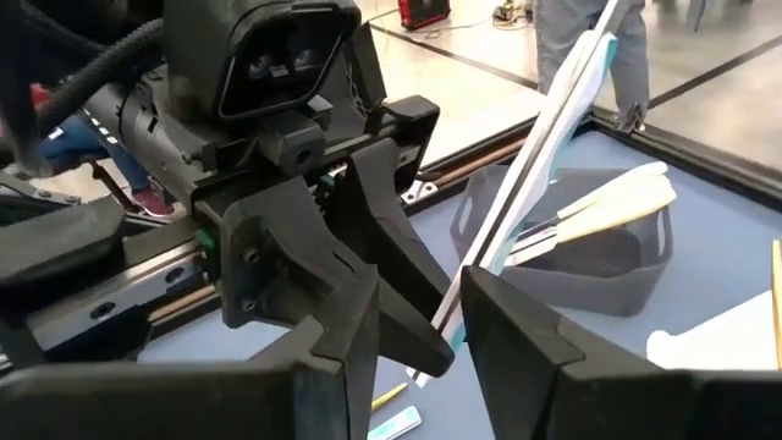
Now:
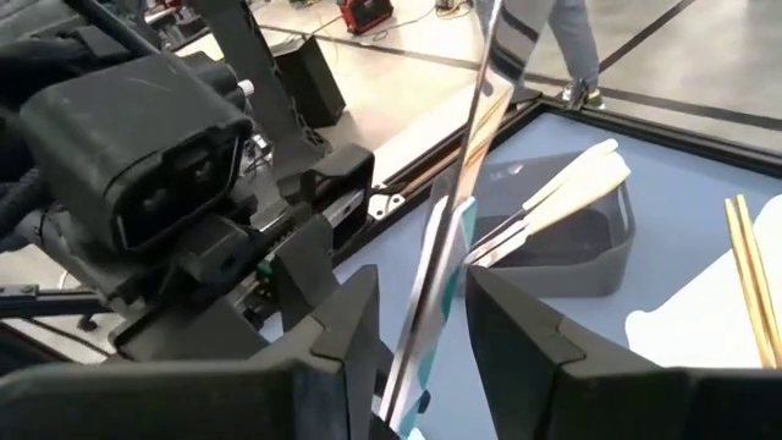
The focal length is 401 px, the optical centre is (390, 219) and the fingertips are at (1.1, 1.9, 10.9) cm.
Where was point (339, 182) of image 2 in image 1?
[399, 133]
